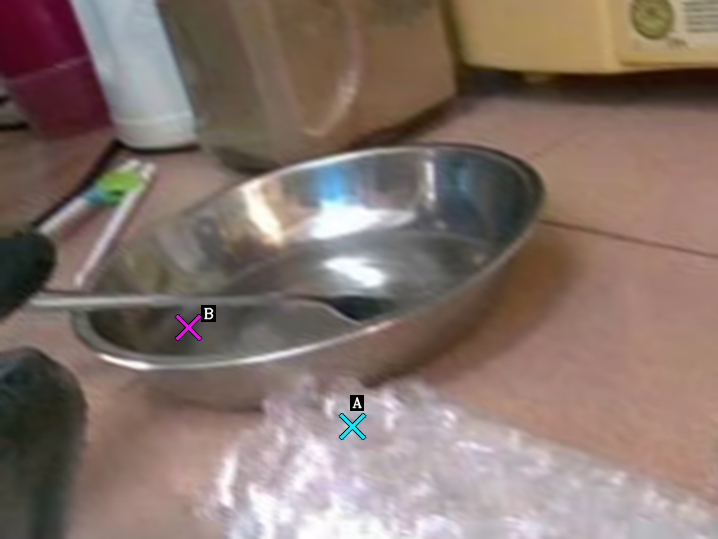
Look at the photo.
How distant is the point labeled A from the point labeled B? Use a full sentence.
The 3D distance between the point labeled B and the point labeled A comes to 8.6 inches.
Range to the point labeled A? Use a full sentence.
From the viewpoint of this photo, the point labeled A is 6.0 inches away.
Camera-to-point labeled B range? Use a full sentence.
The distance between the lens and the point labeled B is 14.2 inches.
